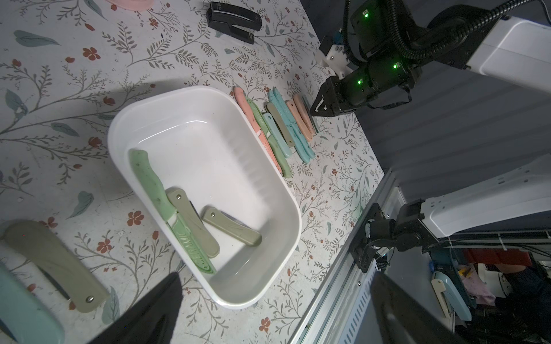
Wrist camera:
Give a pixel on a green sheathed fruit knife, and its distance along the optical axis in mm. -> (155, 190), 241 millimetres
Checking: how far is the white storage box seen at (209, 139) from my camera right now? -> Its depth is about 309 millimetres.
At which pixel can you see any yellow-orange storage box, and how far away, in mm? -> I can't tell, because I don't see any yellow-orange storage box.
